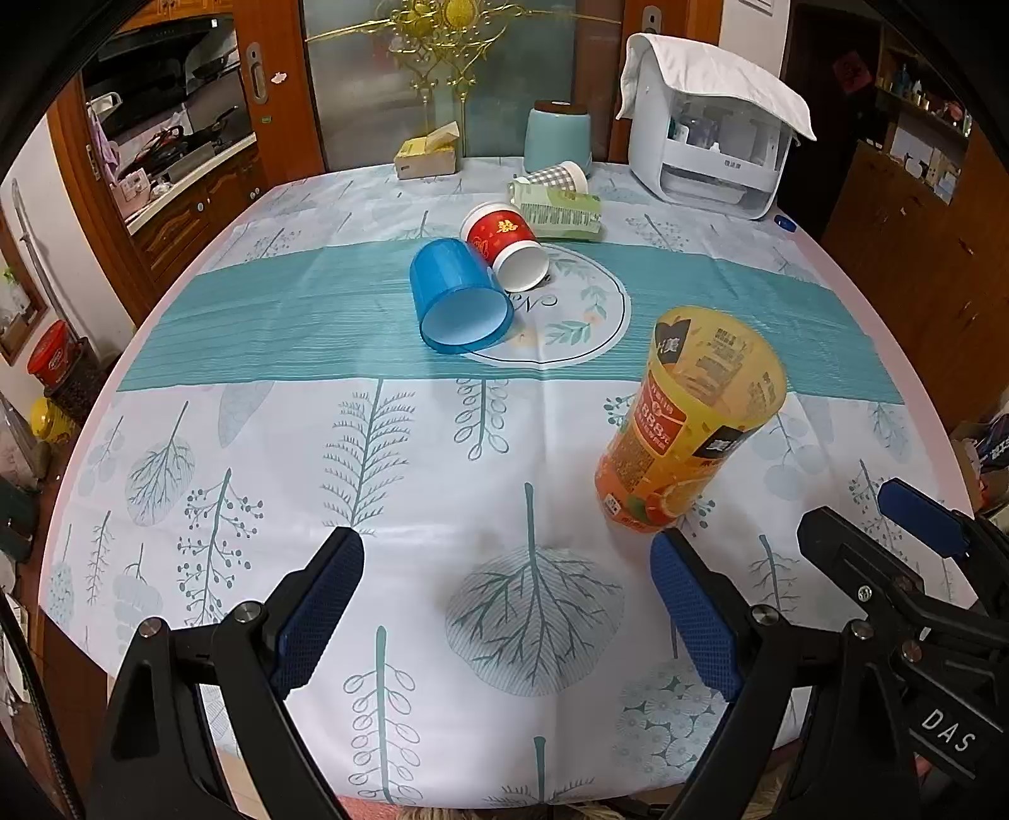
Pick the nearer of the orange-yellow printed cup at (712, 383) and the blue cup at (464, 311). The closer one is the orange-yellow printed cup.
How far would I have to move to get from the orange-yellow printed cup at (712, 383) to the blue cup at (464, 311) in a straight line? 181 mm
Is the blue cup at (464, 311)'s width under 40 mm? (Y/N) N
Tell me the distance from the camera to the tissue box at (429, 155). 520 mm.
